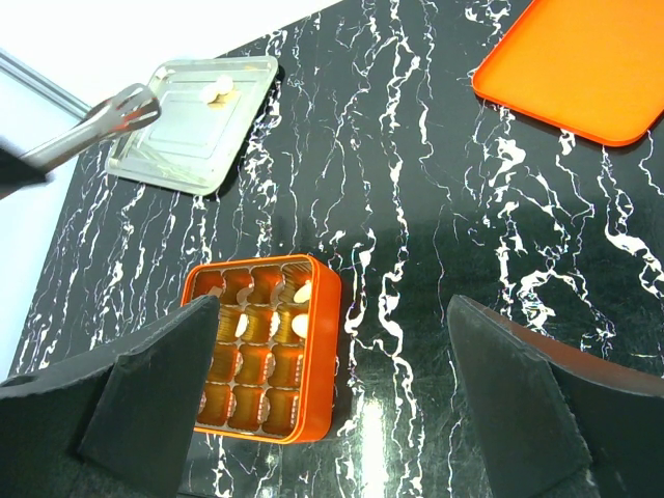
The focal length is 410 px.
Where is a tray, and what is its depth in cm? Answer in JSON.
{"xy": [185, 153], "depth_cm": 69.0}
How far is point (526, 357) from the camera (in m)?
0.090
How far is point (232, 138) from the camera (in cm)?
64.1
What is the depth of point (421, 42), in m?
0.534
